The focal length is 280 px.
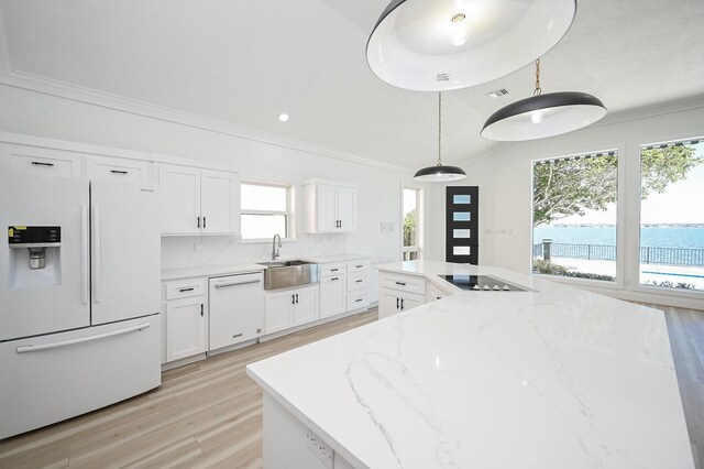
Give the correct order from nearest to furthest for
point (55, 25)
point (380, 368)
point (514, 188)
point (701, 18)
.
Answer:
1. point (380, 368)
2. point (55, 25)
3. point (701, 18)
4. point (514, 188)

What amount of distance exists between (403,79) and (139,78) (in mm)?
2808

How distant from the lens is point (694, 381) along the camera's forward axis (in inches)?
96.8

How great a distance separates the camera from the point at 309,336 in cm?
357

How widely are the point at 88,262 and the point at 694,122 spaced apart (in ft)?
24.8

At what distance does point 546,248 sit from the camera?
5.63 metres

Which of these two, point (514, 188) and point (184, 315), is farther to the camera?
point (514, 188)

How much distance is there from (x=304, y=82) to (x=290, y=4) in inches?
32.2

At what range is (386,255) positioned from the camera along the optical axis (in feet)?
18.6

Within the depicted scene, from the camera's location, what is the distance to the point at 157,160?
2715 millimetres

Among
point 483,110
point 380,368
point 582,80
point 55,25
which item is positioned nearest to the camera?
point 380,368

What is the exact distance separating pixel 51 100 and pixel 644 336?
14.5 feet

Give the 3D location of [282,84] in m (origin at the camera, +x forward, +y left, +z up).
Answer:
(3.07, 0.76, 1.63)

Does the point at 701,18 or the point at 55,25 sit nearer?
the point at 55,25

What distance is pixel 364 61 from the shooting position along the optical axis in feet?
10.0

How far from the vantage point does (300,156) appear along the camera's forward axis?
14.0 ft

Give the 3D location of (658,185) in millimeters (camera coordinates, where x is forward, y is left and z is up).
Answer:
(4512, -4900, 783)

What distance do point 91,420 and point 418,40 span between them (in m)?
3.06

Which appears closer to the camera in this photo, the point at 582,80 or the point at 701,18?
the point at 701,18

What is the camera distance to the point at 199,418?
204cm

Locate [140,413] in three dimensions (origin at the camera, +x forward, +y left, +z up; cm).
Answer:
(209, 157, -132)

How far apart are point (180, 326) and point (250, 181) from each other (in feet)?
6.36

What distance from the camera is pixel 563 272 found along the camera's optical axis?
215 inches
